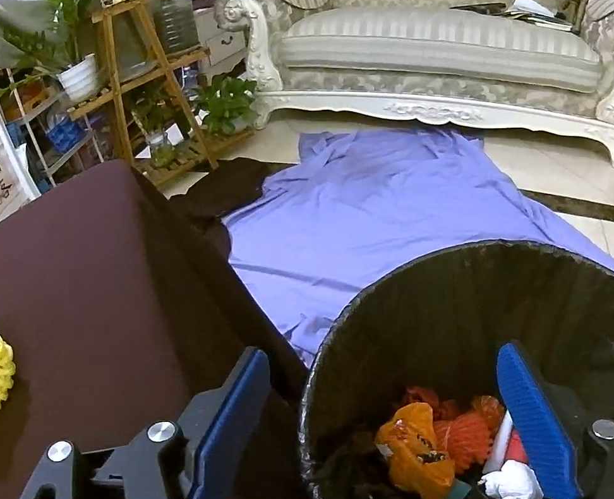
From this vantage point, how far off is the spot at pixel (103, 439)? About 0.5 feet
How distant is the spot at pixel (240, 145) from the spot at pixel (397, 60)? About 2.4 feet
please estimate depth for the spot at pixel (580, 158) About 4.0 feet
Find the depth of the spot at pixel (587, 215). About 3.3 feet
